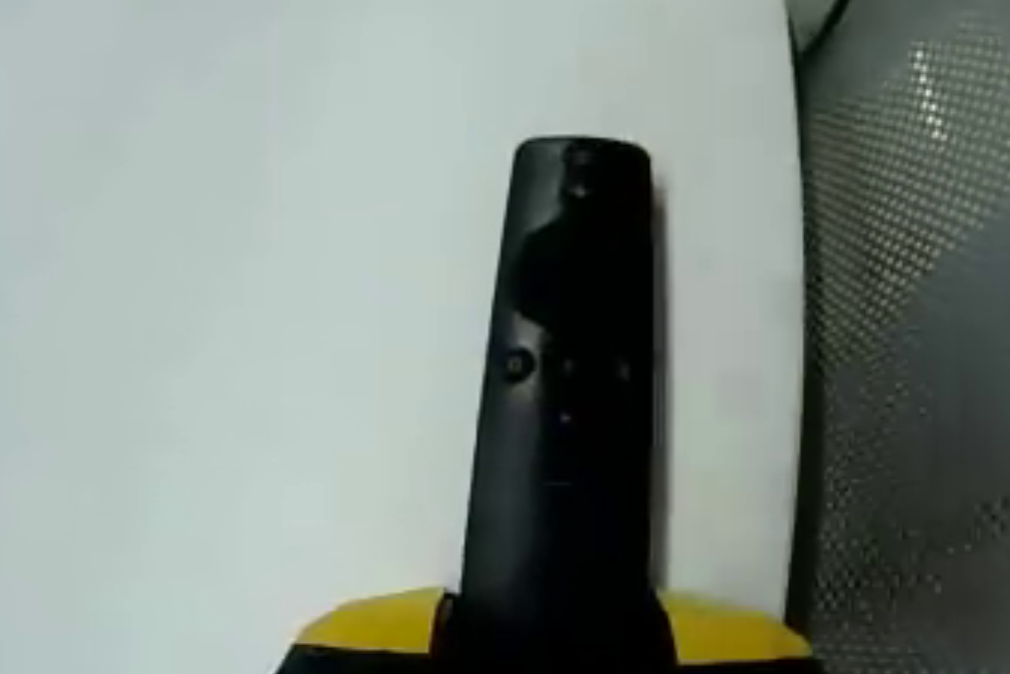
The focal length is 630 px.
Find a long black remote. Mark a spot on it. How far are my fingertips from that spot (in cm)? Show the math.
Where the fingertips would meet: at (541, 511), depth ~ 12.4 cm
Long black remote: at (546, 630), depth ~ 10.0 cm
Forward = object depth - fingertip depth = 10.0 - 12.4 = -2.4 cm
Right of the fingertips ~ 0.1 cm
Down from the fingertips ~ 1.4 cm
Straight-line distance = sqrt(forward**2 + right**2 + down**2) = sqrt((-2.4)**2 + 0.1**2 + 1.4**2) = 2.8 cm
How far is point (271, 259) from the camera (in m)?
0.168
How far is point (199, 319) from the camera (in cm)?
15.9
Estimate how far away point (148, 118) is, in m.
0.202
